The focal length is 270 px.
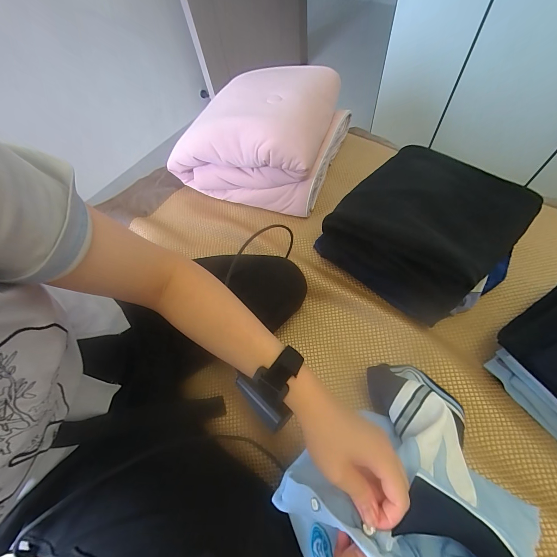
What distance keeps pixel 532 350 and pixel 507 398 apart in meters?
0.121

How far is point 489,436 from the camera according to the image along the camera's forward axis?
421 millimetres

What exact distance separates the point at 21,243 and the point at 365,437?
294 millimetres

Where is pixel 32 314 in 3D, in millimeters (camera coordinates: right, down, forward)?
(-184, 27, 204)

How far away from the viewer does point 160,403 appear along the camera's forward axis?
0.401m

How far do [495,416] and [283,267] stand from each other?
41.5cm

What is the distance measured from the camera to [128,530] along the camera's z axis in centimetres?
29.4

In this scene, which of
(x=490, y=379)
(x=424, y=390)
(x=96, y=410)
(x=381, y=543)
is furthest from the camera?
(x=490, y=379)

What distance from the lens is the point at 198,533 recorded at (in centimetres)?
30.3

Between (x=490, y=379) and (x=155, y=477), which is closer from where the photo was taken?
(x=155, y=477)

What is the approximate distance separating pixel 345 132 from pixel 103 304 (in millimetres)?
715

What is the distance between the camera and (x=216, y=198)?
2.285 ft

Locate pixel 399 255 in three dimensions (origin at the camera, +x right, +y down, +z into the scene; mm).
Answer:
(197, -37, 442)

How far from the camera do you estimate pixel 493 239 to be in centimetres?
40.9

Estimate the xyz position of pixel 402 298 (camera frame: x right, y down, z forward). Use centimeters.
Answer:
(22.8, 3.7, 50.0)

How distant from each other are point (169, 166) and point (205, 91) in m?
1.071

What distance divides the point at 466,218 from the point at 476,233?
0.031 m

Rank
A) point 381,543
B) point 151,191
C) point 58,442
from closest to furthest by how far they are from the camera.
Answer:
point 381,543
point 58,442
point 151,191

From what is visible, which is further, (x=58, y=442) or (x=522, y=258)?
(x=522, y=258)

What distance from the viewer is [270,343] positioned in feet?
0.885

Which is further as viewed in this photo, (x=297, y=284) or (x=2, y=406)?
(x=297, y=284)

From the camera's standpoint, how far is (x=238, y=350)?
0.271 metres

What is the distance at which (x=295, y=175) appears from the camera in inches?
22.53
